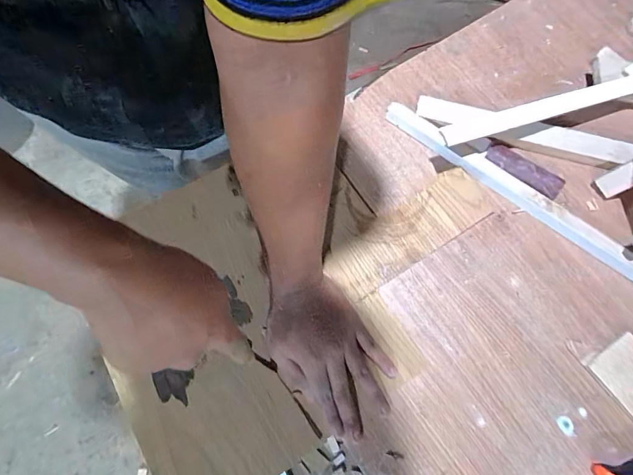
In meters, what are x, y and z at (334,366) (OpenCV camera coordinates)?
(0.019, 0.132, 0.382)

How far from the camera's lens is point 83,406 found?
1.081 meters

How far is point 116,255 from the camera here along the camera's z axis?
0.216 meters

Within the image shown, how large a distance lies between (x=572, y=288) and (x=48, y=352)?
133.2 cm

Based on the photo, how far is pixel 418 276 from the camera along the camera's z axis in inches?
17.41

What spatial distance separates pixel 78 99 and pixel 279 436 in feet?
1.273

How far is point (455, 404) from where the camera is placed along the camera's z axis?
0.397 meters

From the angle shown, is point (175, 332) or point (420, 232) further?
point (420, 232)

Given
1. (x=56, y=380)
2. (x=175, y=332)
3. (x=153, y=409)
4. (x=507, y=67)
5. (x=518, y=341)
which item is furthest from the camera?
(x=56, y=380)

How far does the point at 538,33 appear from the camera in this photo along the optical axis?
1.805 feet

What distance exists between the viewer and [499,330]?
422mm

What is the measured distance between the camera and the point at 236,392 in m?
0.392

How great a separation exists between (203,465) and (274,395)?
0.297 feet

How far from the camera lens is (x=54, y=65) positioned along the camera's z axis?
0.330m

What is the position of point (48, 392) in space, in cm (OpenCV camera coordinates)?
(-77.4, 44.6, 109.3)

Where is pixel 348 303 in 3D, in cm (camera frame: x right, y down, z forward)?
(3.7, 7.4, 41.7)

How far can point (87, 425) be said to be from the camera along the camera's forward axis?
1.065m

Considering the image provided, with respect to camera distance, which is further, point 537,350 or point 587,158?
point 587,158

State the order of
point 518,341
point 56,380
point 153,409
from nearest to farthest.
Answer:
point 153,409, point 518,341, point 56,380

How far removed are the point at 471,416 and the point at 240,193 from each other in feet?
1.200

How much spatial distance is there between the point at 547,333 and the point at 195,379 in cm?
39.1

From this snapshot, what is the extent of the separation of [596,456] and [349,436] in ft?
0.841
